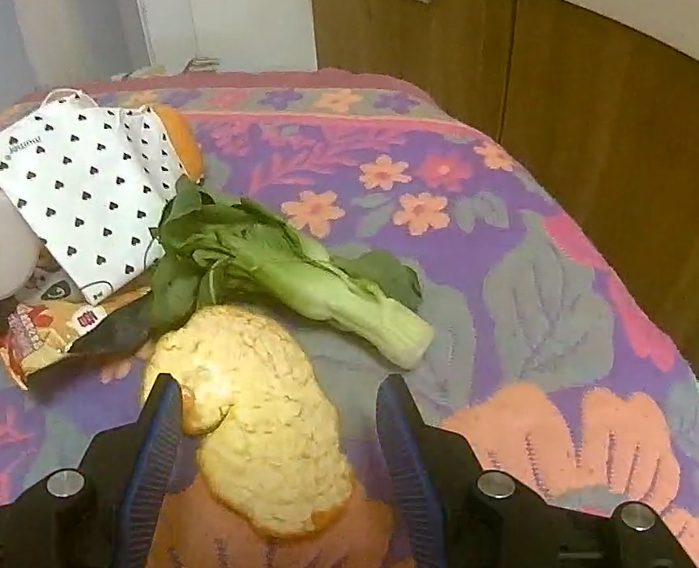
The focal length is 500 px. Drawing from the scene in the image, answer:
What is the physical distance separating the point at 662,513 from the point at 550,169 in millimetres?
374

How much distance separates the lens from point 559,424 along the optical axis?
0.145m

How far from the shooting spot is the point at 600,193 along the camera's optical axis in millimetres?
393

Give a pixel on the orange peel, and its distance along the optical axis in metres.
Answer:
[266, 440], 0.134 metres

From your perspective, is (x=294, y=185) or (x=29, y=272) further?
(x=294, y=185)

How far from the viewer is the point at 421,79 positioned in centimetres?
54.8

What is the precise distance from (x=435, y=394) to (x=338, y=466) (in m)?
0.045

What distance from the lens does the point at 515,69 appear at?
41.6 centimetres

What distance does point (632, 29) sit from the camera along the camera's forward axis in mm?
288

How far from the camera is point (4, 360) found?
0.460 feet

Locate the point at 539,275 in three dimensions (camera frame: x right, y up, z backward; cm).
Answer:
(7.6, 0.3, -19.0)

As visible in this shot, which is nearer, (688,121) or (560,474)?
(560,474)

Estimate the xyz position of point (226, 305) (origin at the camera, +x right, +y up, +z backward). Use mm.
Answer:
(-40, -7, -161)

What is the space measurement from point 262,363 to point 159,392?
0.145ft

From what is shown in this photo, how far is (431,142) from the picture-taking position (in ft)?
0.856

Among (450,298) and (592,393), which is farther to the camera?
(450,298)

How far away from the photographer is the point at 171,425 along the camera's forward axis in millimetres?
106

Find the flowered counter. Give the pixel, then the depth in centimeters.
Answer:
[569,262], 19.4 centimeters

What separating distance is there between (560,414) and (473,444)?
0.103 feet
